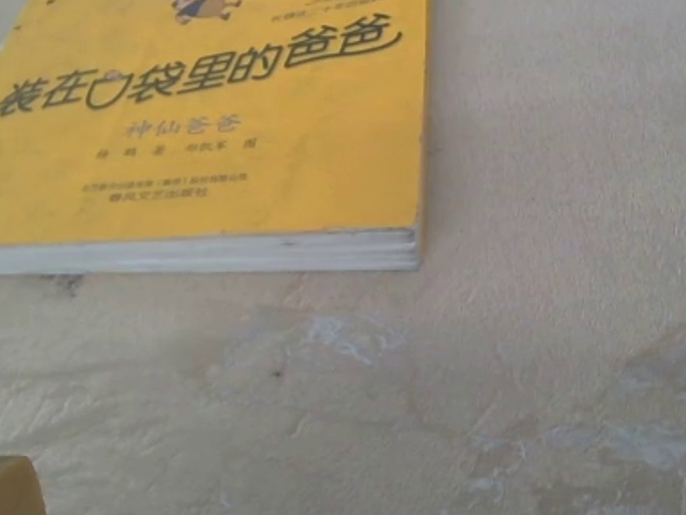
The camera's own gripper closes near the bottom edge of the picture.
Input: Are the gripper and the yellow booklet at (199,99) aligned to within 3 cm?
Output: no
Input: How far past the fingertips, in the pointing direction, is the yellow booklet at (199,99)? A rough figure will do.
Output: 13 cm
